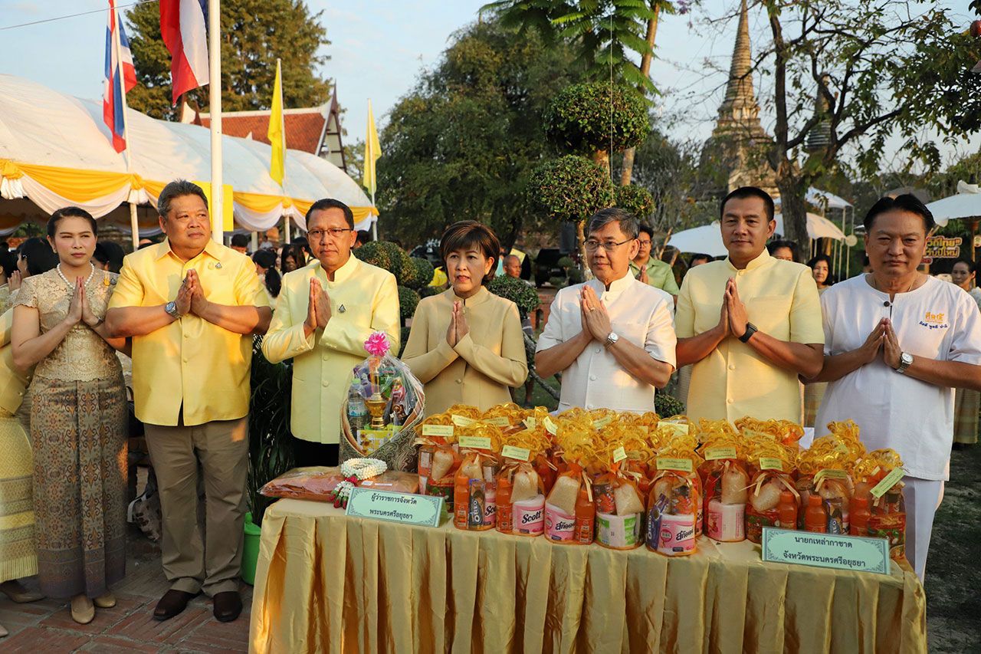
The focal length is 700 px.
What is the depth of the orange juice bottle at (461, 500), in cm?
228.3
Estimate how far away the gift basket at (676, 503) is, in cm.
208.6
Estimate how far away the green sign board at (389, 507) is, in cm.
237.9
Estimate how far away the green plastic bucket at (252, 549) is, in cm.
369.7
